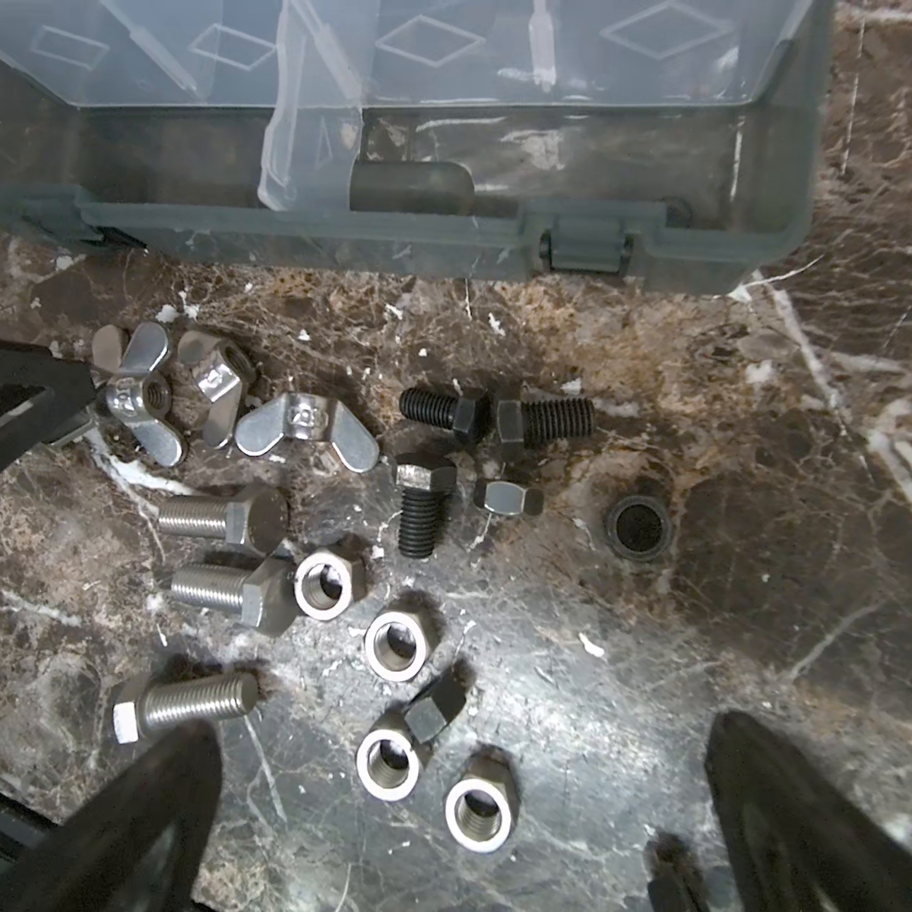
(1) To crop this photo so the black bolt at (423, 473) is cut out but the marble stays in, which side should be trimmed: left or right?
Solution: left
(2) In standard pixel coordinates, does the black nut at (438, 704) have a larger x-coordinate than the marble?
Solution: no
